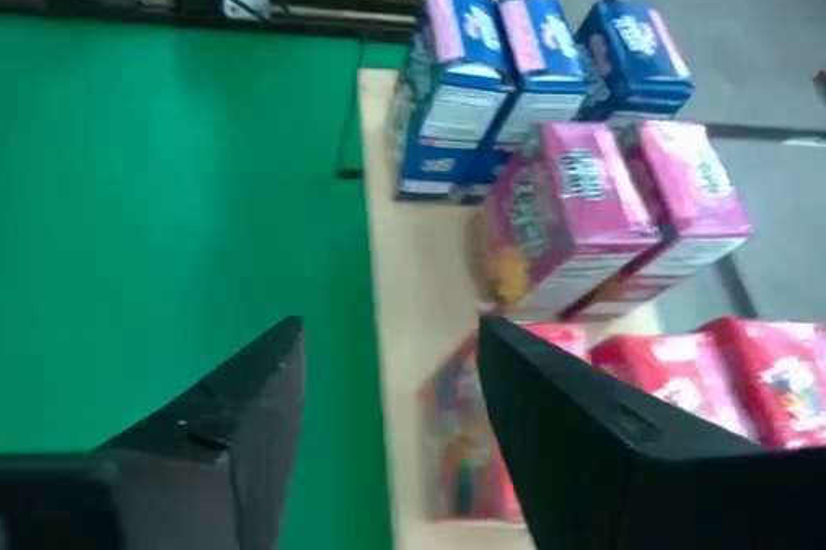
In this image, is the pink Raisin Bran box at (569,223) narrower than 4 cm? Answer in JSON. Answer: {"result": false}
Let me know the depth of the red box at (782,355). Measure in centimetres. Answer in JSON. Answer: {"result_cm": 22.3}
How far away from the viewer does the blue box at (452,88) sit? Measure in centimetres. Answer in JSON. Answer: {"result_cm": 27.7}
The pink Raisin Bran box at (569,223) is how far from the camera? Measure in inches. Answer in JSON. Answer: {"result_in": 9.5}
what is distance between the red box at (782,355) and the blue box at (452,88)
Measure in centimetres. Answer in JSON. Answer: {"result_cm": 19.2}
